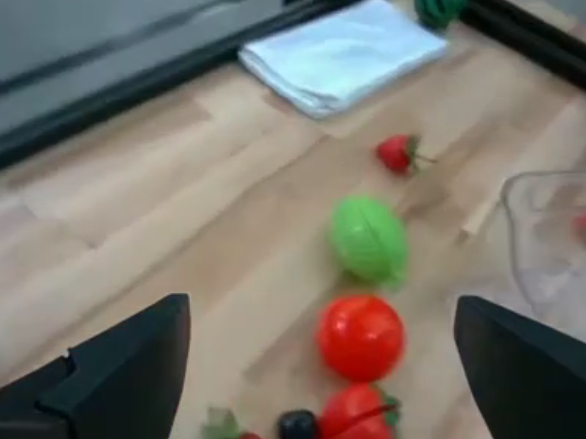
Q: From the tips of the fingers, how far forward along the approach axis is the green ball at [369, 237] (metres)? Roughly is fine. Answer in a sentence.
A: The forward offset of the green ball at [369, 237] from the gripper's fingertips along the approach axis is 0.21 metres.
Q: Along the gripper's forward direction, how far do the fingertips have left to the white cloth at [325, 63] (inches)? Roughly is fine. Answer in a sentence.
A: Only counting the approach direction, the white cloth at [325, 63] is forward of the fingertip plane by 17 inches.
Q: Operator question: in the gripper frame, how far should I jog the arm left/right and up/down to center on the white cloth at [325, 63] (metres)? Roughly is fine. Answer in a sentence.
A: The sideways and vertical offset from the gripper's axis to the white cloth at [325, 63] is 0.03 metres to the right and 0.04 metres up.
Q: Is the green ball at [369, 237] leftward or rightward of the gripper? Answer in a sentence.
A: In the photo, the green ball at [369, 237] is found to the right of the gripper.
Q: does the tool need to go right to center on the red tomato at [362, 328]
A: Yes.
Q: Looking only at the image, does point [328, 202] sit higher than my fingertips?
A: Yes.
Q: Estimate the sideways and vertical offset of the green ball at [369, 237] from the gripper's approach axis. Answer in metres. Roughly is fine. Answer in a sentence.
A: The alignment correction needed for the green ball at [369, 237] in gripper coordinates is 0.05 metres to the right and 0.06 metres down.
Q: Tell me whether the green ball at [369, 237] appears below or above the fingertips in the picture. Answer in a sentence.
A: In the picture, the green ball at [369, 237] is above the fingertips.
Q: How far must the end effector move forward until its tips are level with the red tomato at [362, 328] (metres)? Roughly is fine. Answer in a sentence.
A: Counting only the direction the gripper points, the red tomato at [362, 328] is ahead of the jaw tips by 0.15 metres.
